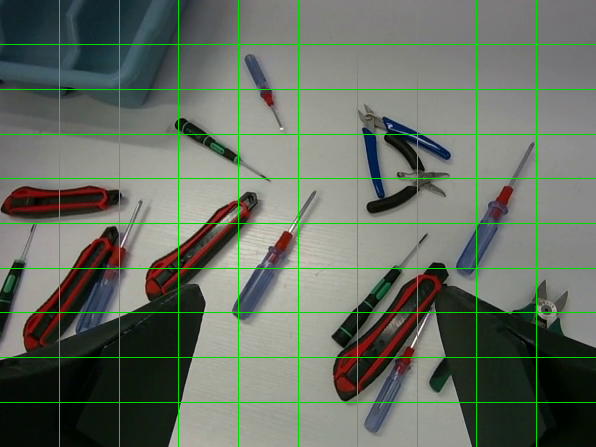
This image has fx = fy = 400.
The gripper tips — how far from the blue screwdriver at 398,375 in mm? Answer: 250
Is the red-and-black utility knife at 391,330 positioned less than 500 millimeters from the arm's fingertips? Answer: yes
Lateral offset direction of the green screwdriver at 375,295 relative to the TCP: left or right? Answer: right
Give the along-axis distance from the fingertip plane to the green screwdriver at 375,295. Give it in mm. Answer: 131
